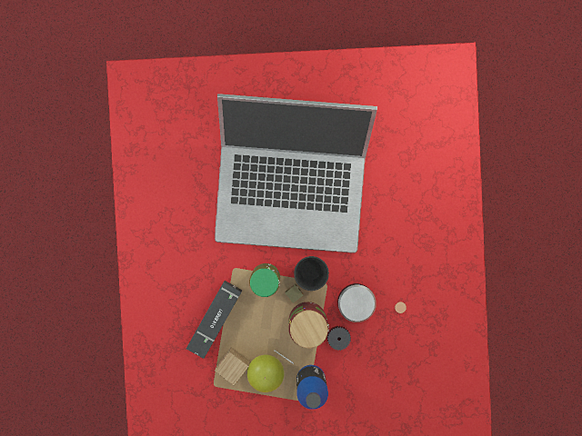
The can @ 356,302 has a depth from the camera of 1.78 m.
The real-world distance between the gear @ 340,341 and the jar @ 265,280 is approximately 0.24 m.
Between the box @ 214,319 and pixel 258,41, the one closer to the camera is the box @ 214,319.
The gear @ 340,341 appears at a camera distance of 1.79 m.
The camera is separated from the jar @ 265,280 by 1.70 m.
Pixel 279,115 lies at roughly 1.65 m from the camera.
